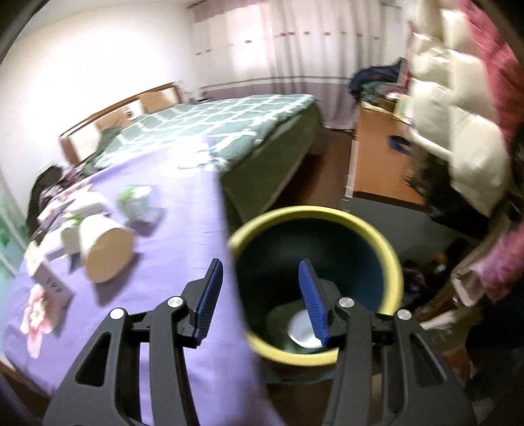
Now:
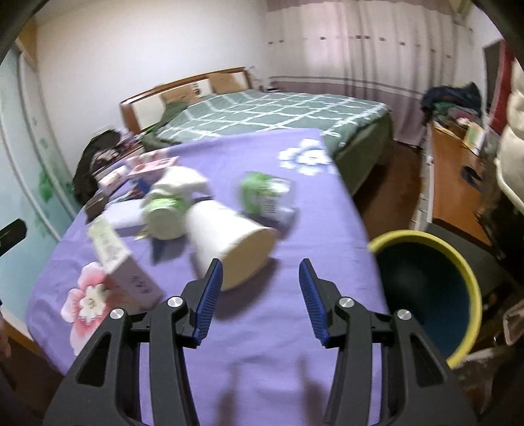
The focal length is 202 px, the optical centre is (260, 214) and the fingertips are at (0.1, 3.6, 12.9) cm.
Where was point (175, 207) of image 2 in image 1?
[75, 225]
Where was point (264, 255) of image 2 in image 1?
[128, 251]
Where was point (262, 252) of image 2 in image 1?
[125, 249]
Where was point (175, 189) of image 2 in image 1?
[75, 211]
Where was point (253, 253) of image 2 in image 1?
[116, 251]
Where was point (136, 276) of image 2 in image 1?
[54, 284]
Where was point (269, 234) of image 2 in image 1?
[126, 233]
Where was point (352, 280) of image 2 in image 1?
[191, 261]
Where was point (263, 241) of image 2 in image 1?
[120, 239]
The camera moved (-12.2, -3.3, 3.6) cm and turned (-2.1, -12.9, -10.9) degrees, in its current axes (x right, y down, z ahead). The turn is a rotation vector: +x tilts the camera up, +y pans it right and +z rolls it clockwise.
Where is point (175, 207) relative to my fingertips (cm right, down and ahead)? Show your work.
In image 1: (75, 225)
Lens distortion: too large to triangulate
Depth ≈ 23.1 cm
Right of the camera ≈ -10.4 cm
Down from the camera ≈ -0.8 cm
From the fingertips = (right, down, depth) − fingertips = (-10.4, -0.8, 23.1) − (0.1, 3.6, 12.9) = (-10.5, -4.4, 10.2) cm
Is that point where the fingertips would close? no
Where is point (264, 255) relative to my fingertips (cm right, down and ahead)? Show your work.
In image 1: (128, 251)
Lens distortion: too large to triangulate
Depth ≈ 20.2 cm
Right of the camera = (x − centre x) × depth ÷ focal length = (264 − 260) × 20.2 ÷ 202 = 0.4 cm
Down from the camera = (y − centre y) × depth ÷ focal length = (255 − 214) × 20.2 ÷ 202 = 4.1 cm
From the fingertips = (right, down, depth) − fingertips = (0.4, 4.1, 20.2) − (0.1, 3.6, 12.9) = (0.3, 0.5, 7.3) cm
Is that point where the fingertips would close? no
